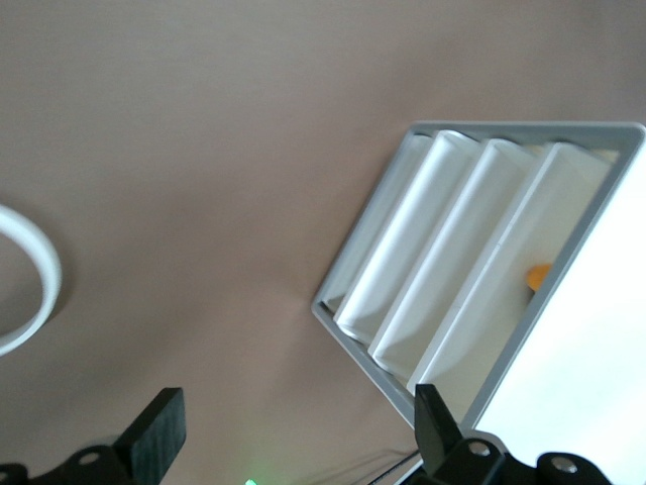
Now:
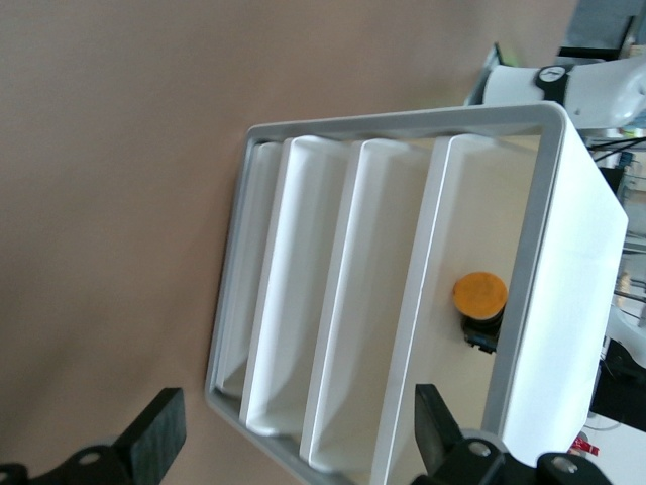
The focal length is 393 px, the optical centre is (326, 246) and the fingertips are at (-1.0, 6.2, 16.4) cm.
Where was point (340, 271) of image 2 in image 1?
[438, 237]
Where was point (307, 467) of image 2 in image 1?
[370, 360]
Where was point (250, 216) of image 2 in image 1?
[390, 186]
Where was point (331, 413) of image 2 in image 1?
[400, 336]
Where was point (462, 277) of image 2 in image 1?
[541, 263]
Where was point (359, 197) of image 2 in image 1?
[475, 180]
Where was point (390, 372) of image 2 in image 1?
[446, 315]
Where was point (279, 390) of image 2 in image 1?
[367, 314]
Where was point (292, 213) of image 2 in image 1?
[421, 186]
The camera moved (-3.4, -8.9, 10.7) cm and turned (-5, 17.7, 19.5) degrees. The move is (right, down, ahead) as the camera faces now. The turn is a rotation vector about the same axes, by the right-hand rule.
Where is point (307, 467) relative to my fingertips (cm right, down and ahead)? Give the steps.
Same point in image 1: (370, 360)
Lens distortion: small
Without the rotation = (370, 360) rotated by (5, -17.7, -19.5) degrees = (280, 324)
Shift in y = 324 − 467 = -143 px
Pixels from centre = 324 − 246 = 78 px
Depth = (focal length × move down − pixels from centre × move ahead) ÷ shift = (393 × (-8.9) − 78 × 10.7) ÷ (-143) = (-3497.7 − 834.6) ÷ (-143) = -4332.3 ÷ (-143) = 30.3 cm
Right of the camera ≈ -1.5 cm
Down from the camera ≈ 17.2 cm
Offset = (right, down, depth) − fingertips = (-1.5, 17.2, 30.3) − (-1.0, 6.2, 16.4) = (-0.5, 11.0, 13.9) cm
Would closing now pinch that exact spot? no
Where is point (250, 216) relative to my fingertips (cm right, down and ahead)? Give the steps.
Same point in image 1: (390, 186)
Lens distortion: small
Without the rotation = (390, 186) rotated by (5, -17.7, -19.5) degrees = (240, 153)
Shift in y = 153 − 216 = -63 px
Pixels from centre = 153 − 246 = -93 px
Depth = (focal length × move down − pixels from centre × move ahead) ÷ shift = (393 × (-8.9) − (-93) × 10.7) ÷ (-63) = (-3497.7 − (-995.1)) ÷ (-63) = -2502.6 ÷ (-63) = 39.7 cm
Right of the camera = (x − centre x) × depth ÷ focal length = (250 − 326) × 39.7 ÷ 393 = -7.7 cm
Down from the camera = (y − centre y) × depth ÷ focal length = (216 − 246) × 39.7 ÷ 393 = -3.0 cm
Offset = (right, down, depth) − fingertips = (-7.7, -3.0, 39.7) − (-1.0, 6.2, 16.4) = (-6.7, -9.2, 23.3) cm
Would closing now pinch that exact spot? no
